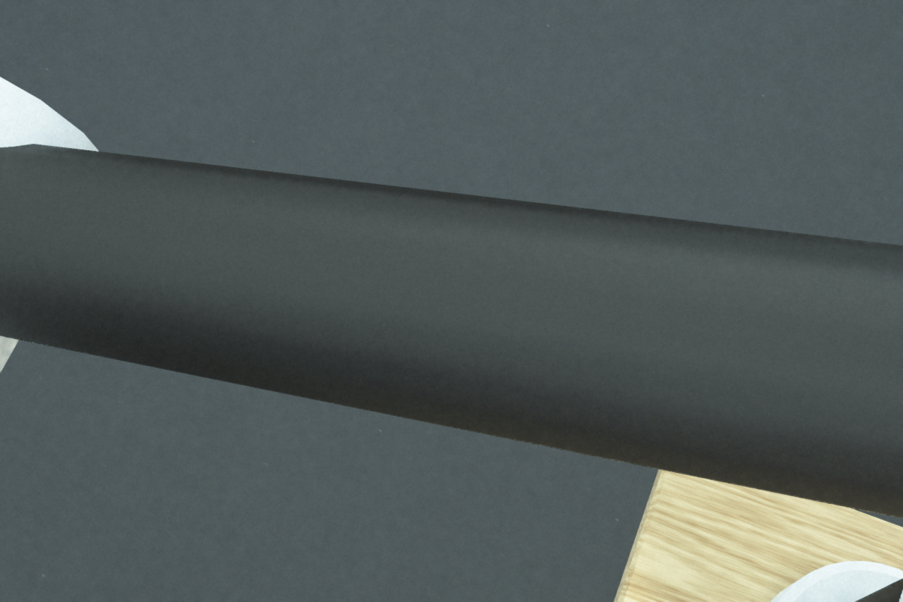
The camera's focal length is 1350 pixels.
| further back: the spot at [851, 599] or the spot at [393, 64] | The spot at [393, 64] |
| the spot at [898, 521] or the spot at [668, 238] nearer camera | The spot at [668, 238] |
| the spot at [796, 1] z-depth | 132.6 centimetres |
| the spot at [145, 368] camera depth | 120.0 centimetres |
